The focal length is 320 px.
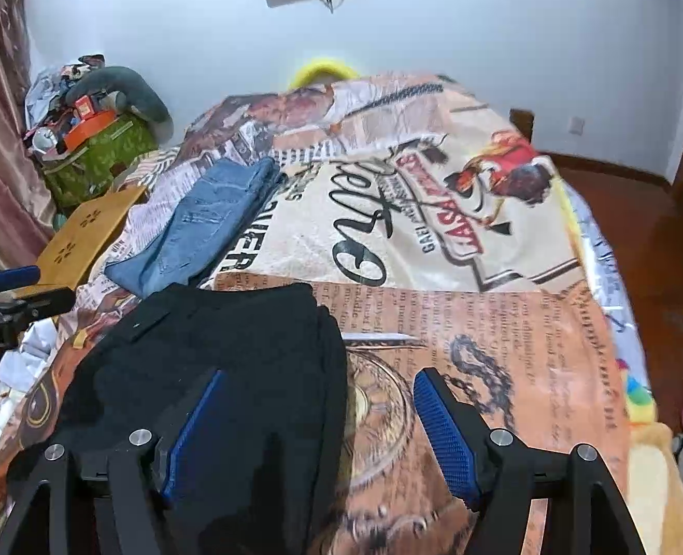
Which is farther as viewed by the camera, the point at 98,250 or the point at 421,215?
the point at 98,250

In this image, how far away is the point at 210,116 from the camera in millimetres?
693

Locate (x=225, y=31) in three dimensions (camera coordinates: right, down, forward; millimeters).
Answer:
(-501, -1141, 1075)

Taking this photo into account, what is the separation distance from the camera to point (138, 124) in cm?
132.8

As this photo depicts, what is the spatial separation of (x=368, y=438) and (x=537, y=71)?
5.384ft

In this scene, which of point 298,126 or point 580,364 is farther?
point 298,126

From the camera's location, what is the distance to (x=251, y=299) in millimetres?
265

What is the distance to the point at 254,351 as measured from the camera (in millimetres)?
228

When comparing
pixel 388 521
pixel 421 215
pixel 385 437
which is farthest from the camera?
pixel 421 215

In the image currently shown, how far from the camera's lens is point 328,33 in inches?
43.02

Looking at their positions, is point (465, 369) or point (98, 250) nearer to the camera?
point (465, 369)

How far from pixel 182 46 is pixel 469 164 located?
4.970 ft

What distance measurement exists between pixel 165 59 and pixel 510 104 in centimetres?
169.8

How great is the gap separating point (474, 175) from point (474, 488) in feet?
1.362

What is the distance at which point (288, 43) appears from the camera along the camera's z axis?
44.70 inches

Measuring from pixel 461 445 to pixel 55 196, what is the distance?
6.842 feet

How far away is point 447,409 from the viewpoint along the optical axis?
0.090 metres

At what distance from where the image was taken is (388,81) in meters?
0.588

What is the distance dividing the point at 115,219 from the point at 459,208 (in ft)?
2.496

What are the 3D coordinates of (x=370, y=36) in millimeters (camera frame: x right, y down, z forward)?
(145, -1035, 1088)

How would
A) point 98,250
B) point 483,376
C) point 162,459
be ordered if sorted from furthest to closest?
1. point 98,250
2. point 483,376
3. point 162,459

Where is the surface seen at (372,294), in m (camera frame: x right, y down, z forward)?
(0.031, 0.017, 0.315)

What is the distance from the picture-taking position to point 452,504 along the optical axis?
160 mm
